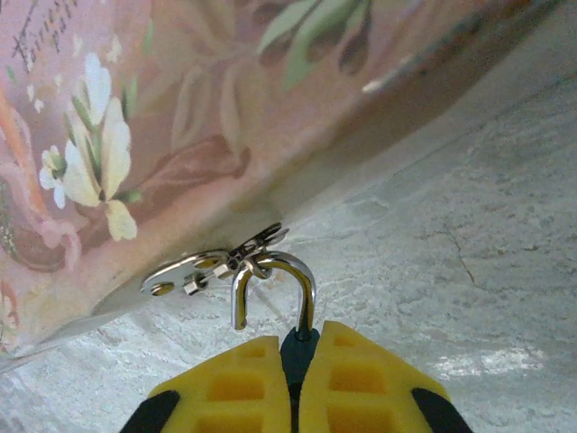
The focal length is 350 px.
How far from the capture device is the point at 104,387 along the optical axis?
0.255 meters

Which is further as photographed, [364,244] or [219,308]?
[219,308]

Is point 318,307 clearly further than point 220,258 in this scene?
Yes

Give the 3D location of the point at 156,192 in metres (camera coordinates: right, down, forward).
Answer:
(-0.029, -0.005, 0.075)

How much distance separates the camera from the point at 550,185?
0.096 m

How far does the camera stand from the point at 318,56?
0.055 meters

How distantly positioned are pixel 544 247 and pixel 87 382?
308 millimetres

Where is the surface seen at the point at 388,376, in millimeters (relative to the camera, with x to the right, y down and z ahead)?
(19, 30, 66)

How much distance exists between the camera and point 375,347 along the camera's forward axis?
0.254 ft

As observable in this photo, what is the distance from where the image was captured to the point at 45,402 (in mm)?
322

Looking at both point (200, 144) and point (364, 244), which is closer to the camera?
point (200, 144)

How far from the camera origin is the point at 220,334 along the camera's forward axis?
7.00 inches

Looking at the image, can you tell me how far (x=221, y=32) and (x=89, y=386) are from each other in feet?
0.979

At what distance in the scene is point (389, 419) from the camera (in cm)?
5.8

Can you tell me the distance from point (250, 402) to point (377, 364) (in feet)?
0.086

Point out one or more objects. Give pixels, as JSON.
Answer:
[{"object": "padlock", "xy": [309, 302]}, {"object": "silver shackle", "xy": [270, 264]}]

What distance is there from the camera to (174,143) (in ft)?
0.234

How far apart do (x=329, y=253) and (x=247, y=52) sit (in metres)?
0.091
